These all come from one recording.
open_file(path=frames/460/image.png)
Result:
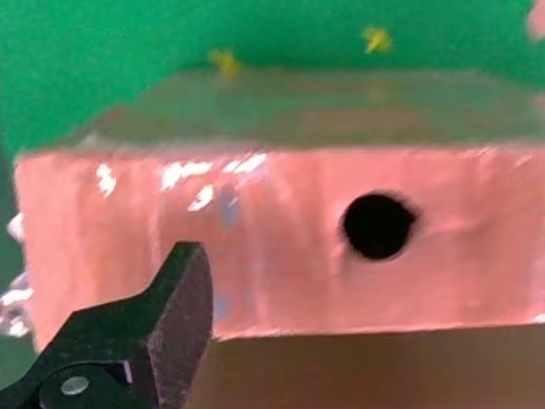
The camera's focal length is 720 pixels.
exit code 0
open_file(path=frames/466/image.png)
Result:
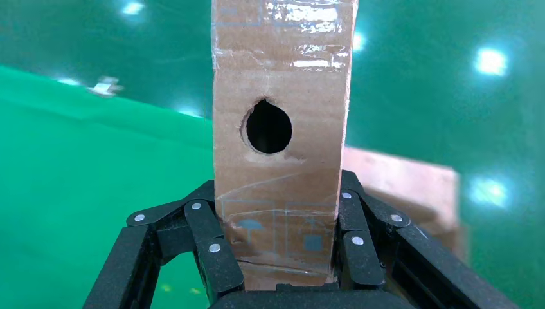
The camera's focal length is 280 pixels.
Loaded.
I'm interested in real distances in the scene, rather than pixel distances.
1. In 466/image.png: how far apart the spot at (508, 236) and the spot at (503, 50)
0.404 metres
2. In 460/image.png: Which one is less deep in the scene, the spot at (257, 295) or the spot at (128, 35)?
the spot at (257, 295)
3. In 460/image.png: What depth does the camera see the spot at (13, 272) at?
0.461 metres
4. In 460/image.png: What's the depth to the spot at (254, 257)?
0.210 metres
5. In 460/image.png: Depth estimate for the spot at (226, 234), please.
0.209 metres
